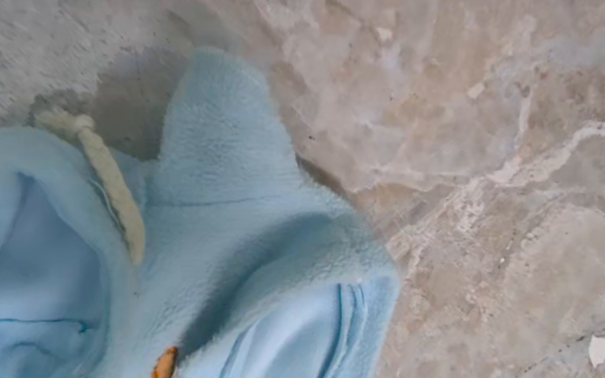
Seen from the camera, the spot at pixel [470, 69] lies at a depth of 248 mm.
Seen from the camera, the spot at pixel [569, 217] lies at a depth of 269 mm.
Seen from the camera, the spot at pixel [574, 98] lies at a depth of 279 mm.
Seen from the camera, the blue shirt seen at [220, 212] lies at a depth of 162 mm.
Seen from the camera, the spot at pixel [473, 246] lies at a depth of 239 mm.
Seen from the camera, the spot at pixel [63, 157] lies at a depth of 139 mm.
